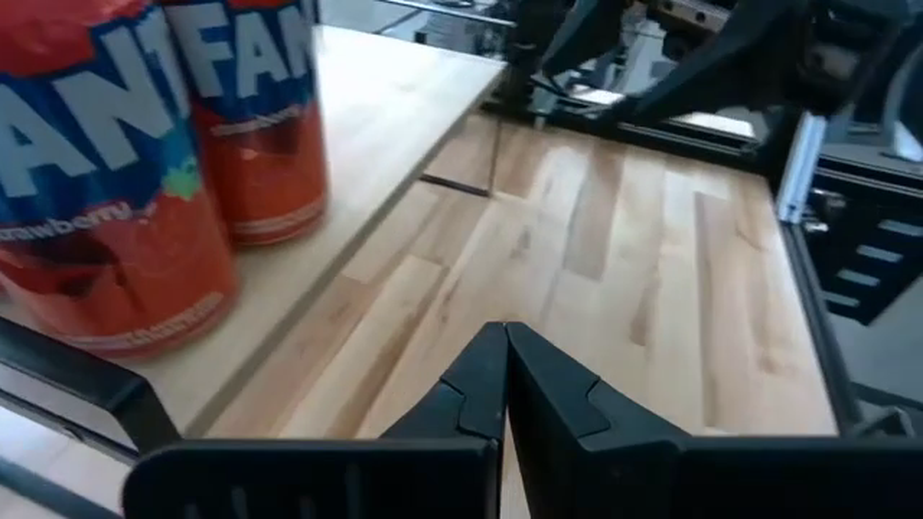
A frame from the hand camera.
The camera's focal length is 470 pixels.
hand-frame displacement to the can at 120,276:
10.9 cm left, 0.7 cm up, 2.6 cm forward
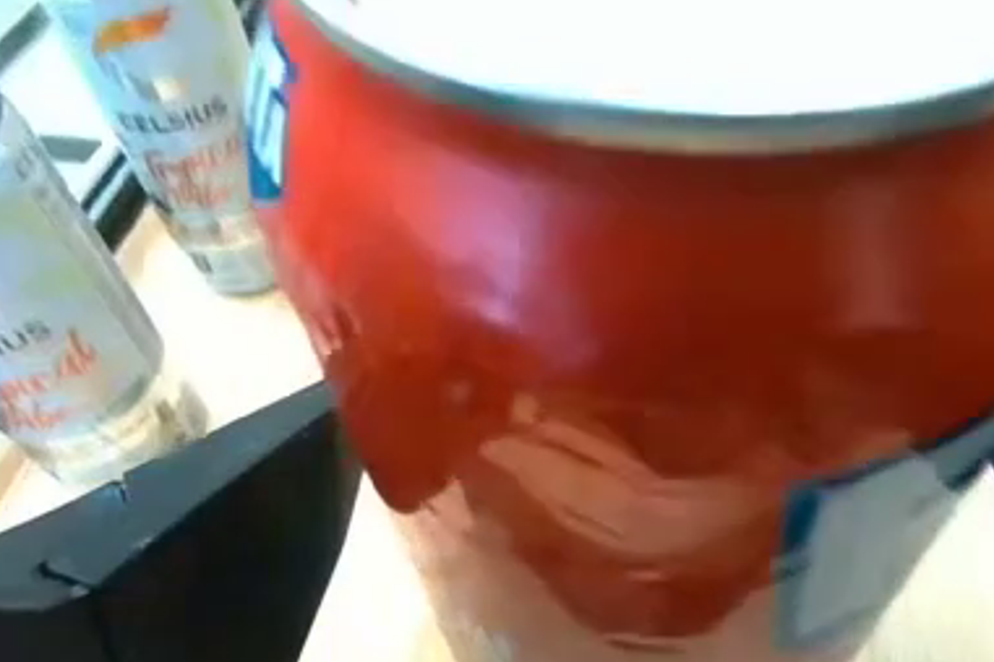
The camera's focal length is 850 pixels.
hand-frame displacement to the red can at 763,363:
0.1 cm right, 2.9 cm up, 4.3 cm back
